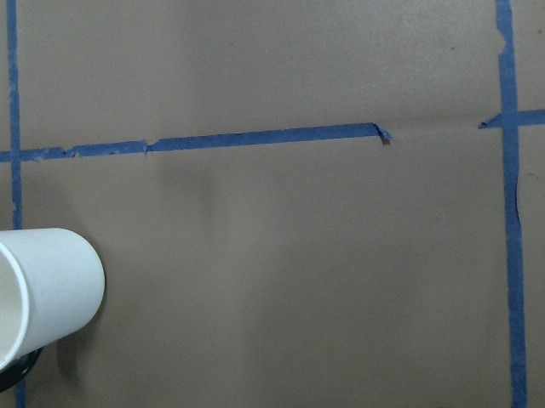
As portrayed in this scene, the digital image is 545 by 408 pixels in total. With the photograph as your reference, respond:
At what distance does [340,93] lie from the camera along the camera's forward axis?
288 mm

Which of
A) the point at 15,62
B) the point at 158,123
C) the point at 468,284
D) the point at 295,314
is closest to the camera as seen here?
the point at 468,284

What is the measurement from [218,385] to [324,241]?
0.458 ft

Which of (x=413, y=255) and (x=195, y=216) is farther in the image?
(x=195, y=216)

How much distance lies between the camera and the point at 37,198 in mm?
339

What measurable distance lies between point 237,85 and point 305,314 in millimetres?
182

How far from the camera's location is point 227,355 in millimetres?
303

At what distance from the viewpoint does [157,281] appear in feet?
1.04

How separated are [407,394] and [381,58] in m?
0.24

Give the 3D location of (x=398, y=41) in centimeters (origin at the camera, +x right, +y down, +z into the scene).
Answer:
(8.9, -11.5, 28.0)

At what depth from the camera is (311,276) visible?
29.1cm

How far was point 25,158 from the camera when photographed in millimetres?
342

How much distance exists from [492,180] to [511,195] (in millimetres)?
15

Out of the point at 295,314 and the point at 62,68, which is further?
the point at 62,68

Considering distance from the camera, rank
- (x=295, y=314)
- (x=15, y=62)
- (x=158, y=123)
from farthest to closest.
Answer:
(x=15, y=62) > (x=158, y=123) > (x=295, y=314)

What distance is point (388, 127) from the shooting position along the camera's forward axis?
28.1 centimetres

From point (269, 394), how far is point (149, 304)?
117 mm

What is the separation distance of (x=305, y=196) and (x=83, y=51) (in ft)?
0.74

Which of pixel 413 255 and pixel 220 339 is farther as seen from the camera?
pixel 220 339

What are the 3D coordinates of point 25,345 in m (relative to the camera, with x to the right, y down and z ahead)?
(-0.156, 0.090, 0.247)

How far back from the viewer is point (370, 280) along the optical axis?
0.926 ft

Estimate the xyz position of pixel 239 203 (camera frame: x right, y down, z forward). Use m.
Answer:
(-0.026, 0.001, 0.303)

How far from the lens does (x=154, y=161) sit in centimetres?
31.7
